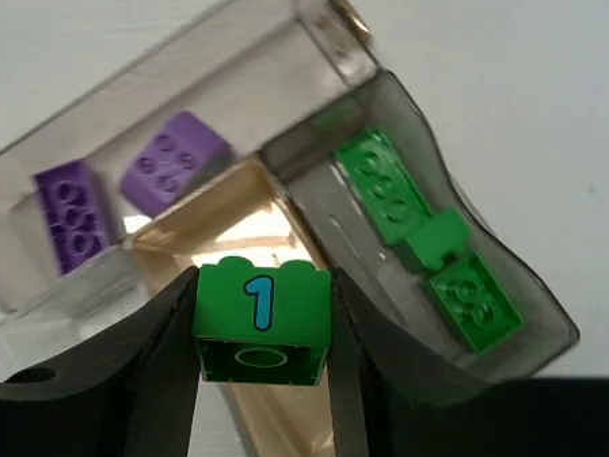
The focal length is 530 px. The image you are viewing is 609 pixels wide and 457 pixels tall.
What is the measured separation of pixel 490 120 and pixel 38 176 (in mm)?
272

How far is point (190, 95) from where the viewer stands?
0.331 m

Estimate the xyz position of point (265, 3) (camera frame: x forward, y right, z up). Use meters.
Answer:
(0.299, -0.022, 0.128)

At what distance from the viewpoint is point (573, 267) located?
31.5cm

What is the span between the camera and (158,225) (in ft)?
0.880

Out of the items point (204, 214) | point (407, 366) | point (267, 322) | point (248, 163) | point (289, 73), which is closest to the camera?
point (407, 366)

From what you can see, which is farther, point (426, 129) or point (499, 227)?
point (499, 227)

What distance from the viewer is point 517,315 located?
0.289 m

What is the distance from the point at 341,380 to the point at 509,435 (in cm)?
7.0

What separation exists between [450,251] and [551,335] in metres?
0.063

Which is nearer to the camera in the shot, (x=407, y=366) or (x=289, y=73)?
(x=407, y=366)

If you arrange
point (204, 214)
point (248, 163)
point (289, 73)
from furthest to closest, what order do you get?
point (289, 73) → point (204, 214) → point (248, 163)

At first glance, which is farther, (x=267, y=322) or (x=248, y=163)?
(x=248, y=163)

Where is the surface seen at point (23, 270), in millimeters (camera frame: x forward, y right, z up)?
(324, -175, -26)

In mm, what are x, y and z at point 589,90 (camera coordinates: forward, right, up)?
(325, 174, 84)

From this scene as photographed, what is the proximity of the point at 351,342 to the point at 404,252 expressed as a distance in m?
0.210

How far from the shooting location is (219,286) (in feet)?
0.421

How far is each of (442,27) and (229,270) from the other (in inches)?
10.41

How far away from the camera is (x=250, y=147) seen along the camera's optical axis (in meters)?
0.327

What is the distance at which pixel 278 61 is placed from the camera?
33.2 cm

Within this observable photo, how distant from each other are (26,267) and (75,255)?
0.048 m

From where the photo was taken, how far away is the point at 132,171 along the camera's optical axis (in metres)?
0.287

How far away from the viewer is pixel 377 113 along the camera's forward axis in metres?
0.307
